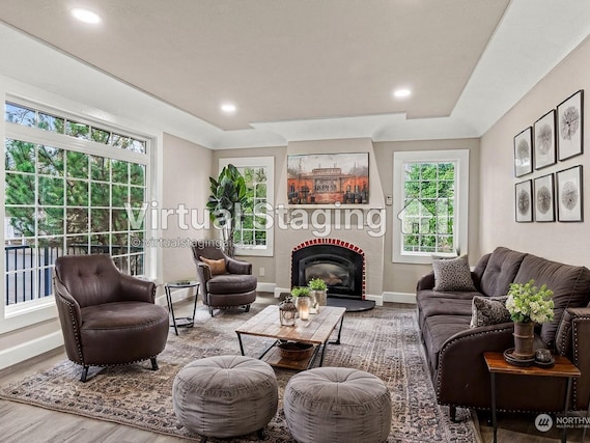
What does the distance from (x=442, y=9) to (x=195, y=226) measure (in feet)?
15.7

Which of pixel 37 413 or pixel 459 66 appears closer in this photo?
pixel 37 413

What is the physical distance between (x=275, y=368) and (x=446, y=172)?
13.3ft

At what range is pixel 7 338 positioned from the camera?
126 inches

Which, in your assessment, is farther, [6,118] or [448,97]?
[448,97]

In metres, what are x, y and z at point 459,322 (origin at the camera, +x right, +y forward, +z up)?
(1.28, 2.93, -0.78)

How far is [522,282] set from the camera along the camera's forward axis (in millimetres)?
2987

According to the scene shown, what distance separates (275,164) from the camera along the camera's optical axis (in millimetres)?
6405

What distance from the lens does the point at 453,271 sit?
4.22 m

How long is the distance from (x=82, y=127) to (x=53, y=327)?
215 centimetres

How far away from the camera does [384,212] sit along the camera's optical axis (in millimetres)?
5706

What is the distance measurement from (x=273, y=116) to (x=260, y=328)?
303cm

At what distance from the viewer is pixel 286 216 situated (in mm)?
6112

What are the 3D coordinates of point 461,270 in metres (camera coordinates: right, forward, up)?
(1.87, 4.23, -0.55)

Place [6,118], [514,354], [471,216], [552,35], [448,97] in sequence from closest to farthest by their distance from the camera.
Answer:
[514,354] → [552,35] → [6,118] → [448,97] → [471,216]

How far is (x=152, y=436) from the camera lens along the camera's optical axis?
218 cm

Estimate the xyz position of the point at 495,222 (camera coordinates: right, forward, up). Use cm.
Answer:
(249, 470, -1)

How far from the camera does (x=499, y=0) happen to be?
2320 millimetres

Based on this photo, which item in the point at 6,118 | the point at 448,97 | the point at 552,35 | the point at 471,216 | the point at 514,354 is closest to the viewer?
the point at 514,354

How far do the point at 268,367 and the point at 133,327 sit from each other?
1.25 meters

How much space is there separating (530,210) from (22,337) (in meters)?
4.83

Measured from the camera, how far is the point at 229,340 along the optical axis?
3.89m

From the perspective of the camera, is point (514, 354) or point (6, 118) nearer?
point (514, 354)
